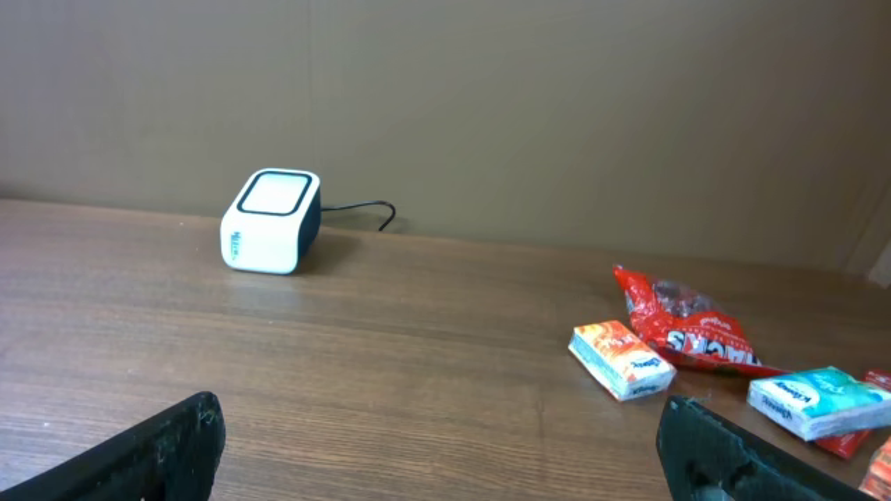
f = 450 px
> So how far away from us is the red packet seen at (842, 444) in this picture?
330 mm
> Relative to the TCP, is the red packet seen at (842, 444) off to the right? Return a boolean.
True
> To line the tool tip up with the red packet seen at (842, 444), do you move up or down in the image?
Down
